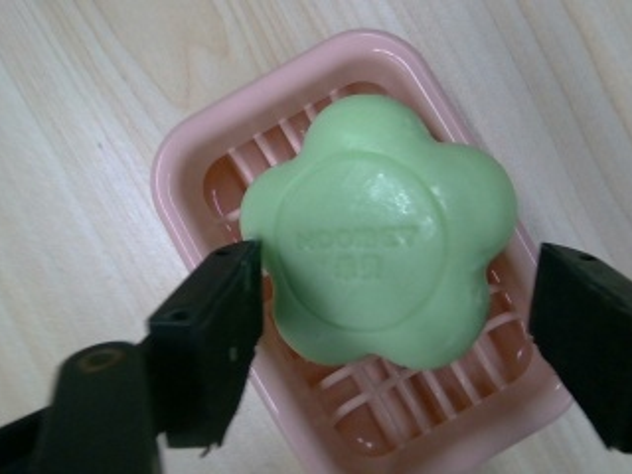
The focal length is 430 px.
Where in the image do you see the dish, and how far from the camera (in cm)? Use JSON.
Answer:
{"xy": [182, 164], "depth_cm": 12.3}

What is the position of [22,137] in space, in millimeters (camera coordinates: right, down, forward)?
(-101, -35, 158)

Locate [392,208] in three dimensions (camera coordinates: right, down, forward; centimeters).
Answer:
(1.7, -0.7, 9.7)

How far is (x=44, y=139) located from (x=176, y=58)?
5.4cm

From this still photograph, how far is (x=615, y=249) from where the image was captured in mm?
139

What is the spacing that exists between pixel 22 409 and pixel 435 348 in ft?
0.477

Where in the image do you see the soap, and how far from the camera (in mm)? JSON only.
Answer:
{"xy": [382, 251], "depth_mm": 97}

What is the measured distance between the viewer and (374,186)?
0.319ft

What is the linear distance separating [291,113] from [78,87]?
3.37 inches

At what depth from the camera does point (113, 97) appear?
155mm

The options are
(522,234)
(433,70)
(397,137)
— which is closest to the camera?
(397,137)

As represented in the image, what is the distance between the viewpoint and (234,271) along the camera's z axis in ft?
0.258

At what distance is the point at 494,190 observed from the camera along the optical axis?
0.097 m

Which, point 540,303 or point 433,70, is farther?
point 433,70

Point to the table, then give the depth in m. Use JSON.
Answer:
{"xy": [26, 129], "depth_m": 0.158}

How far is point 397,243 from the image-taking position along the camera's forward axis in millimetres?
96

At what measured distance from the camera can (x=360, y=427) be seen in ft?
0.417

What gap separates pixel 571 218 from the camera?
141 millimetres

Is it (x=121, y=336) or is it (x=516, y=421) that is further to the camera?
(x=121, y=336)

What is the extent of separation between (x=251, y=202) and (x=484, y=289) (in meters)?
0.058
